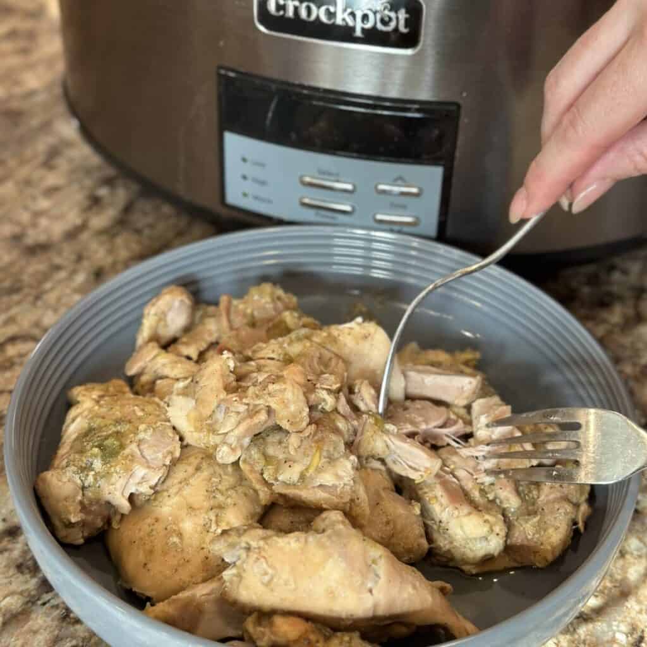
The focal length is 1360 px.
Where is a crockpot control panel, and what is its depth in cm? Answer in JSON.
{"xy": [334, 157], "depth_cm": 67.3}
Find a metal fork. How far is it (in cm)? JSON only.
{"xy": [435, 286], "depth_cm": 63.2}
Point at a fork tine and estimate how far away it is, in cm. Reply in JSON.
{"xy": [541, 475], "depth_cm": 58.4}
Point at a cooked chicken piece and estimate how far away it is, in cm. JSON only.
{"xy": [336, 580], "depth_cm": 52.4}
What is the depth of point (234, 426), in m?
0.577
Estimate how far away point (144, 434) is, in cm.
59.6
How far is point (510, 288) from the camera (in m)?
0.679
